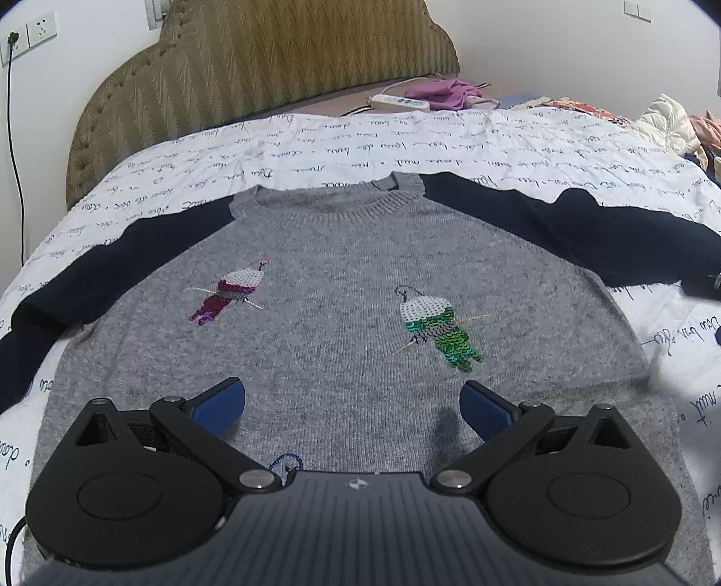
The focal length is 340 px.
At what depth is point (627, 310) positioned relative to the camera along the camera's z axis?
196mm

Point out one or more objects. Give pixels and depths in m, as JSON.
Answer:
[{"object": "gray sweater", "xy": [342, 288], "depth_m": 0.230}, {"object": "bed", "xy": [450, 139], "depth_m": 0.469}]

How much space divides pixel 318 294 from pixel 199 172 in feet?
1.176

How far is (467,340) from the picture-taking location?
0.622 feet

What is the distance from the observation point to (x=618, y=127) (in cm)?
47.5

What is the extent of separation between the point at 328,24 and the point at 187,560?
4.524ft

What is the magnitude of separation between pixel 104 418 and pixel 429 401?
0.143 metres

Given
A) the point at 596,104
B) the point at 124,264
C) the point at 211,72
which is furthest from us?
the point at 596,104

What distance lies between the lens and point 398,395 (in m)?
0.167

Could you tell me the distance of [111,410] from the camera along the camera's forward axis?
0.249 ft

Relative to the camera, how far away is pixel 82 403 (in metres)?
0.159

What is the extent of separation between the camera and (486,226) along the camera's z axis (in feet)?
0.906

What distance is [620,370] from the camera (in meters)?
0.156

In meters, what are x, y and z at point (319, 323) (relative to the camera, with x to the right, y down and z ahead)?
(-0.022, 0.013, 0.207)

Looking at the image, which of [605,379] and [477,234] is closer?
[605,379]

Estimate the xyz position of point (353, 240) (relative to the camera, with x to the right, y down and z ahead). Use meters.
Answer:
(-0.002, -0.051, 0.273)

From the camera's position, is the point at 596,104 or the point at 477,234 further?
the point at 596,104

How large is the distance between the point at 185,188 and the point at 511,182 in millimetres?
422
